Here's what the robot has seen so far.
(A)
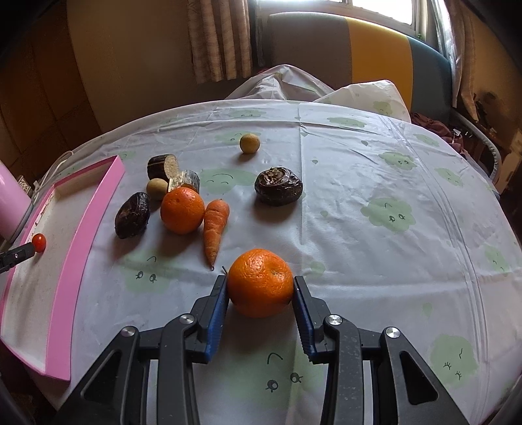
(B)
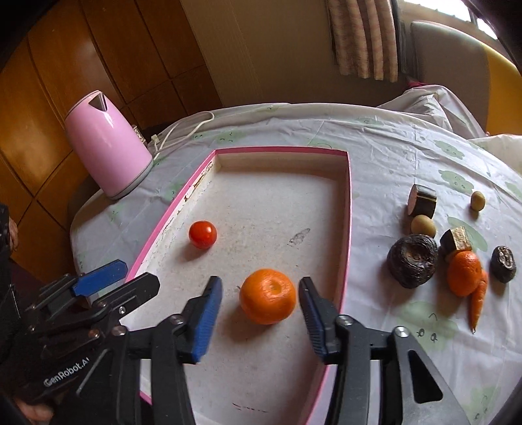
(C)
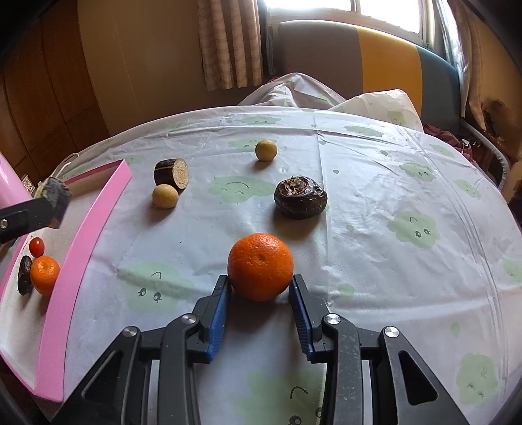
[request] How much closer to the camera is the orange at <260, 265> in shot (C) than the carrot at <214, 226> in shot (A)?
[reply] 5.4 cm.
